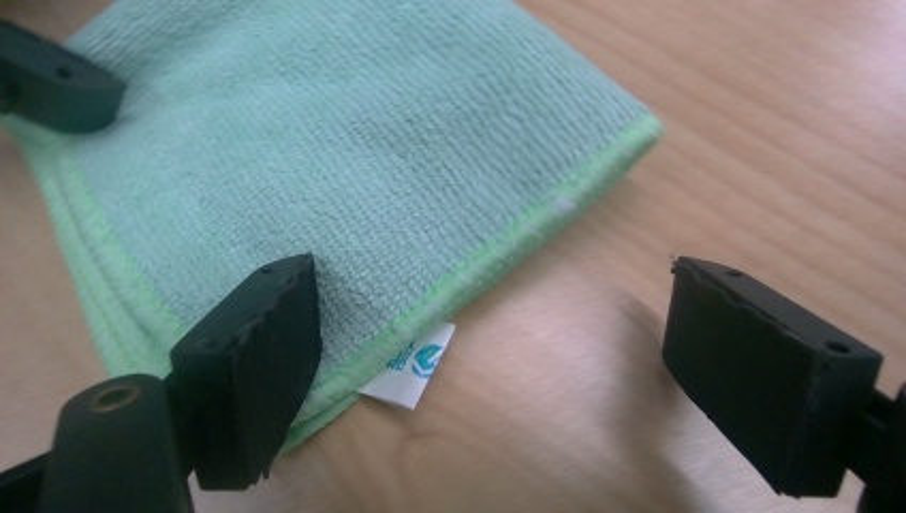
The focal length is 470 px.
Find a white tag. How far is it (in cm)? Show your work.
Position in the image: (398, 385)
Edge pixels: (383, 401), (450, 338)
Size in the image = sqrt((450 - 383)^2 + (401 - 338)^2) = 92 px
Physical size: about 2.0 cm
Distance from the camera = focal length * physical size / size in the image = 470 * 2.0 / 92 = 10.2 cm
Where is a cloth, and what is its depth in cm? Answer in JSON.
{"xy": [387, 135], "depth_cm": 10.1}
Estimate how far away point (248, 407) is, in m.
0.063
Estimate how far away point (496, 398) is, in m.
0.101
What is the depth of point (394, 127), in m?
0.101
